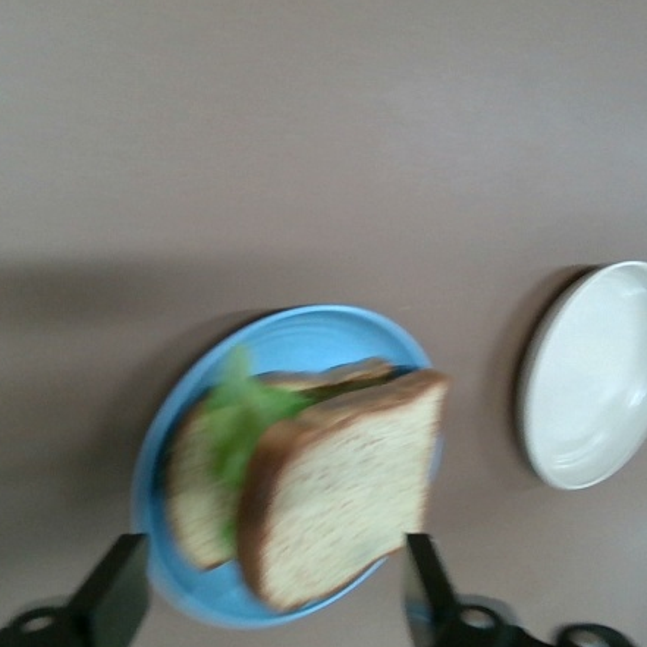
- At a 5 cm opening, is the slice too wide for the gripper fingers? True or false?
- True.
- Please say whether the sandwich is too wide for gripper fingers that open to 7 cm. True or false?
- True.
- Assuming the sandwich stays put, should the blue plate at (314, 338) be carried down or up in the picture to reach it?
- Down.
